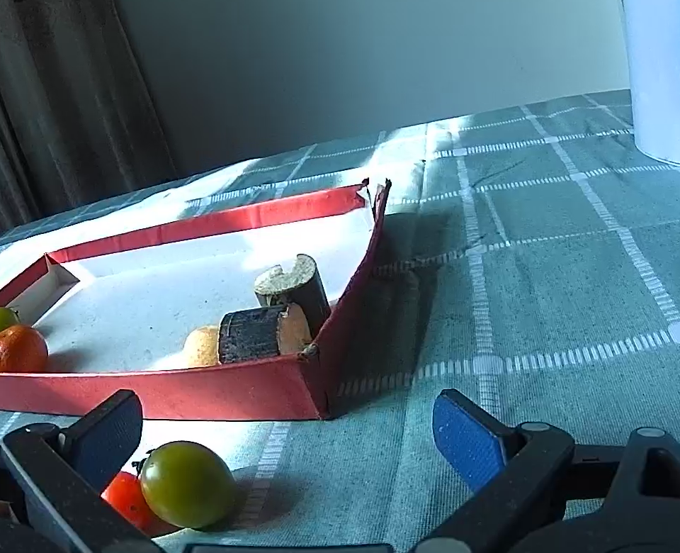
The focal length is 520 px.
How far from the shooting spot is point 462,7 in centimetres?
96.9

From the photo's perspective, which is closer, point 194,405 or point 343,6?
point 194,405

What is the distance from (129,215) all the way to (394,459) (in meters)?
0.533

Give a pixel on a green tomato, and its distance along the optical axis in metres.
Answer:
[186, 484], 0.166 metres

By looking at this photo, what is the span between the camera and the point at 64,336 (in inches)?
13.78

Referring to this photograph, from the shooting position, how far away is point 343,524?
16.4 cm

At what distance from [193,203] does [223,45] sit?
83.1cm

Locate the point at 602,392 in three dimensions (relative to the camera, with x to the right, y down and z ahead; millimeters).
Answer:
(103, 45, 186)

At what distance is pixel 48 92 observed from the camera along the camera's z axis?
3.717ft

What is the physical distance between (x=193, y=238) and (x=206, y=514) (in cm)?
27.5

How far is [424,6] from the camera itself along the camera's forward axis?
99.7 centimetres

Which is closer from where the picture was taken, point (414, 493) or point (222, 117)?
point (414, 493)

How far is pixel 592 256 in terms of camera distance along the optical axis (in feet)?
0.886

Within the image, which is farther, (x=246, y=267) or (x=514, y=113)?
(x=514, y=113)

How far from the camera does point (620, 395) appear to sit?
18.1 centimetres

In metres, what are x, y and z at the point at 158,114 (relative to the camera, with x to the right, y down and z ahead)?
(-0.508, -0.460, 1.392)

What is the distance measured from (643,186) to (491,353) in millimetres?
213

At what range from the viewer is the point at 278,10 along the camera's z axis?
1123mm
